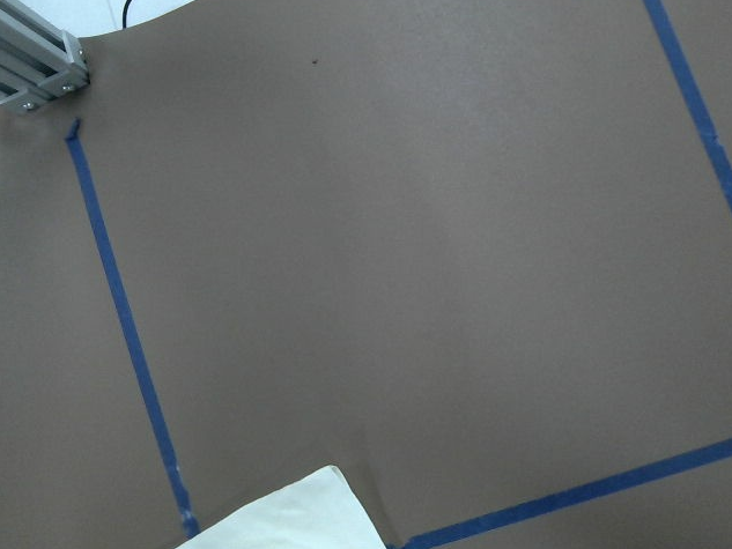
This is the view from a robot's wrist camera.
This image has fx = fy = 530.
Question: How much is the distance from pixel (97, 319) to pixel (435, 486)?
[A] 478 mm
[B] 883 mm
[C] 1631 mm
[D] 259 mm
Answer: [D] 259 mm

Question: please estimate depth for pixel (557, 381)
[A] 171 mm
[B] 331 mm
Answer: [B] 331 mm

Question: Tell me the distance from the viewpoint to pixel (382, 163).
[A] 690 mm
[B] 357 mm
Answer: [B] 357 mm

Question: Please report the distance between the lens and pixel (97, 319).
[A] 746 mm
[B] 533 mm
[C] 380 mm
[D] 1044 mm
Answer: [C] 380 mm

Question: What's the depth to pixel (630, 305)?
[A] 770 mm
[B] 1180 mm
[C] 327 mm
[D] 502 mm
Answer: [C] 327 mm

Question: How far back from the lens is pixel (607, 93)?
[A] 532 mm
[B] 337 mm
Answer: [B] 337 mm

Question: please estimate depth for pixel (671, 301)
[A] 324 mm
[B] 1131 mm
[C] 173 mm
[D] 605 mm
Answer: [A] 324 mm

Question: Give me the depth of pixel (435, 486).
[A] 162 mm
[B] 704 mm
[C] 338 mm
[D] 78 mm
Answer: [C] 338 mm

